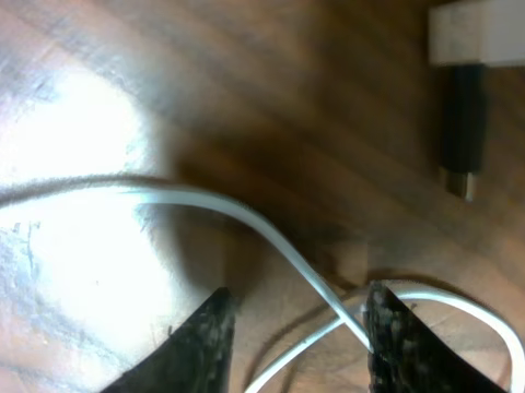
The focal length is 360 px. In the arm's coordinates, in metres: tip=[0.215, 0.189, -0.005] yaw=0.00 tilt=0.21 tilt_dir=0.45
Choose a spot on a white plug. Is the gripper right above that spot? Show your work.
White plug: pixel (492, 33)
Where the gripper would land: (287, 303)
Gap right in the picture ≈ 0.043 m
Gap up in the picture ≈ 0.072 m
Picture right, in the arm's axes = (cos(yaw), sin(yaw)) = (cos(0.00), sin(0.00)) = (1.000, 0.000)
Picture up, in the arm's axes = (-sin(yaw), cos(yaw)) = (0.000, 1.000)
Move = gap right × picture right + gap up × picture up = 0.043 × (1.000, 0.000) + 0.072 × (0.000, 1.000) = (0.043, 0.072) m
Goal = tip + move = (0.215, 0.189) + (0.043, 0.072) = (0.258, 0.261) m
Distance to move = √(0.043² + 0.072²) = 0.084 m
Lined up (within 0.02 m)? 0.084 ≥ 0.02, so no
